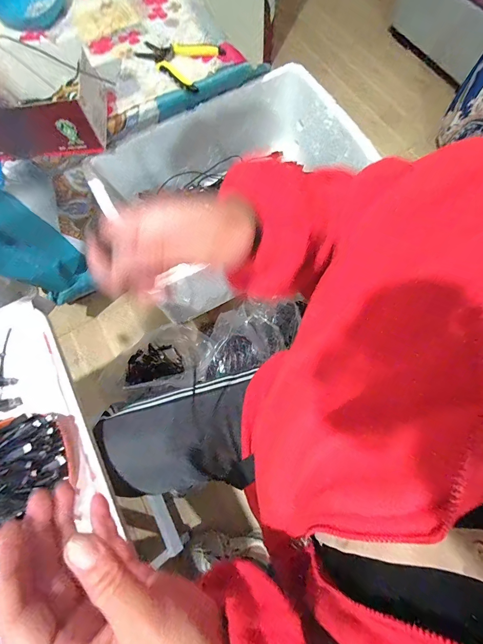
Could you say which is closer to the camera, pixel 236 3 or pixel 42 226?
pixel 42 226

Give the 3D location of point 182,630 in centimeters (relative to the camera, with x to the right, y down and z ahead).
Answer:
(-3.1, 16.2, 16.4)

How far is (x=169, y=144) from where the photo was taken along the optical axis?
692mm

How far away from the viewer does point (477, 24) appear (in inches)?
40.94

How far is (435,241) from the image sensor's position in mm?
234

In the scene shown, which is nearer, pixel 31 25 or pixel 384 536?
pixel 384 536

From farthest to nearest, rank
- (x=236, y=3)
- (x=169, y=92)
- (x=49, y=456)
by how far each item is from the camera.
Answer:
(x=236, y=3), (x=169, y=92), (x=49, y=456)

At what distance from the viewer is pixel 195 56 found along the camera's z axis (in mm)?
588

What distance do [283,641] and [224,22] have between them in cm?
162.4

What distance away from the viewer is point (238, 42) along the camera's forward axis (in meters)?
1.216

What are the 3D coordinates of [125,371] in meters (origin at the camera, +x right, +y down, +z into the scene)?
(-0.309, 0.132, 0.831)

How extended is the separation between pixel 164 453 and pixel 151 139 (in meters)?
0.620

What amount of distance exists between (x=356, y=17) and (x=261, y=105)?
1.110 metres

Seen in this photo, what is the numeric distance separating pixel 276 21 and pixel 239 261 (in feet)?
4.654

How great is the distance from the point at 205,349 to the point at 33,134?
54.7cm

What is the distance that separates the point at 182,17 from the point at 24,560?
0.871 metres

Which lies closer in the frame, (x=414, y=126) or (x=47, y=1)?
(x=47, y=1)

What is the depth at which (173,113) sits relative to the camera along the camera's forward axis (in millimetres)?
626

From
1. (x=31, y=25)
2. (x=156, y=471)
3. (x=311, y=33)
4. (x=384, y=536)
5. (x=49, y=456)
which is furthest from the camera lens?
(x=311, y=33)

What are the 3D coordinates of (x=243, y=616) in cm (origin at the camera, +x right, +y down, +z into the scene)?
(0.1, 18.4, 19.5)

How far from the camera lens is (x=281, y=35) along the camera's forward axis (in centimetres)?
120.6

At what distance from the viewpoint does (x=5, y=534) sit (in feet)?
0.575

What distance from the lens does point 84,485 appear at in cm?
39.0
